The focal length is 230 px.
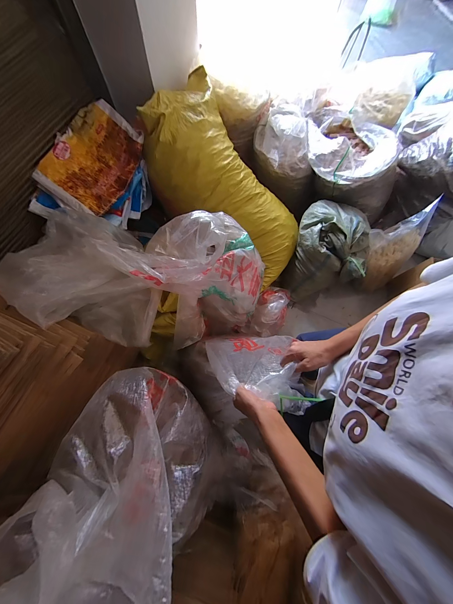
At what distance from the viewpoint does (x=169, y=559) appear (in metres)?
0.437

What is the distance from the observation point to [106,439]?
0.557 metres

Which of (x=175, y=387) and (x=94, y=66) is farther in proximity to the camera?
(x=94, y=66)

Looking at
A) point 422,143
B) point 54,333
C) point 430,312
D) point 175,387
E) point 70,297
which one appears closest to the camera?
point 430,312

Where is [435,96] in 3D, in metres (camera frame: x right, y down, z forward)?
(1.387, -1.368, 1.513)

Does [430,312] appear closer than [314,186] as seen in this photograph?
Yes

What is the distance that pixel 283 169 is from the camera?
115.0 centimetres

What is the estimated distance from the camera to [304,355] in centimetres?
46.3

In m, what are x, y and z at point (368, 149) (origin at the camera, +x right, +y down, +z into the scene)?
(0.668, -0.717, 1.073)

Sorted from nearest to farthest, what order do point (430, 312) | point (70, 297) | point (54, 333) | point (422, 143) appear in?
point (430, 312) → point (54, 333) → point (70, 297) → point (422, 143)

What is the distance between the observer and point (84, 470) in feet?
1.791

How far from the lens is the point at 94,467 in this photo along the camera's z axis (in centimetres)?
55.5

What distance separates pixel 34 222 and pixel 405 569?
129.6cm

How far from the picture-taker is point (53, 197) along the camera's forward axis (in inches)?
35.80

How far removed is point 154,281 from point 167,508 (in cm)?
58.6

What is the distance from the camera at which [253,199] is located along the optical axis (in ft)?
3.533

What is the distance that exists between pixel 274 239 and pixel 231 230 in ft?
0.881

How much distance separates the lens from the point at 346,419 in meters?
0.255

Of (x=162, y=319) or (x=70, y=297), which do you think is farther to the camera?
(x=162, y=319)

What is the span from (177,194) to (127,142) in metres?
0.266

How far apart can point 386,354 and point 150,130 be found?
107.6 cm

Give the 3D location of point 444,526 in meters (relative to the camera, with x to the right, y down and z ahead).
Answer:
(0.144, 0.149, 0.151)

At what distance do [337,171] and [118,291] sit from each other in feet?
3.609
